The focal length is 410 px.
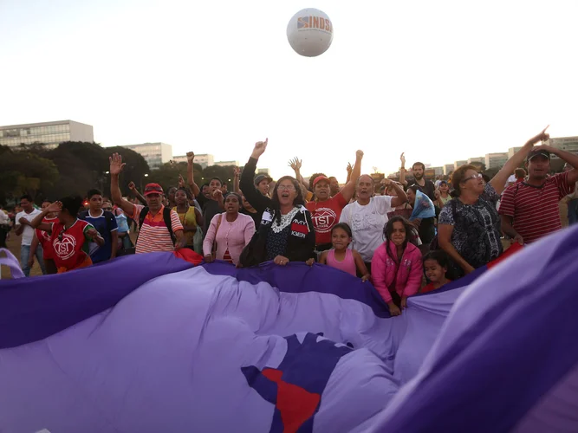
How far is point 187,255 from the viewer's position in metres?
4.33

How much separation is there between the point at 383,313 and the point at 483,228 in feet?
3.79

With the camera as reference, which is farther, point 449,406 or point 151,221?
point 151,221

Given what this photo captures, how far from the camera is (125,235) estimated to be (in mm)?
8065

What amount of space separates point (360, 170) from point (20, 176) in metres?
37.1

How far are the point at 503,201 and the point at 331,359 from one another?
2617mm

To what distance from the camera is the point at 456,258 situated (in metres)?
3.61

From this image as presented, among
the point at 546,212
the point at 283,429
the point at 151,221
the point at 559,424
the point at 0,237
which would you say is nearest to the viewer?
the point at 559,424

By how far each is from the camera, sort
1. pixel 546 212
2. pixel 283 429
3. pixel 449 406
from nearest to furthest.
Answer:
pixel 449 406, pixel 283 429, pixel 546 212

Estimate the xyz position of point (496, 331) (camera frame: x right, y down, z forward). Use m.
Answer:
(0.56, 0.31, 1.09)

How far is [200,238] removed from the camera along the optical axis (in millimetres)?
6215

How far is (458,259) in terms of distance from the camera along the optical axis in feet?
11.8

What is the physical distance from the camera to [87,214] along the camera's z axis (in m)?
5.79

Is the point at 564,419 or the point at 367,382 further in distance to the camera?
the point at 367,382

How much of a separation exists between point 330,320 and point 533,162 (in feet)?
7.95

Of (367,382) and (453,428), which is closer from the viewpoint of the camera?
(453,428)

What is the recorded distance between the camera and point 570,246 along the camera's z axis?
1161 mm

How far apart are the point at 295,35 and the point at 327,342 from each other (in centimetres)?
737

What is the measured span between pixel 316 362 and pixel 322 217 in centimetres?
257

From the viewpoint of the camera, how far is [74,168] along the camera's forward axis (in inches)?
1886

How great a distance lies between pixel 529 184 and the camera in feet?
12.9

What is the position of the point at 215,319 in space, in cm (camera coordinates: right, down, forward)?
(-54, 76, 302)

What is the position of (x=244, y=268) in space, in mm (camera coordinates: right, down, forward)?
(-443, 526, 4111)
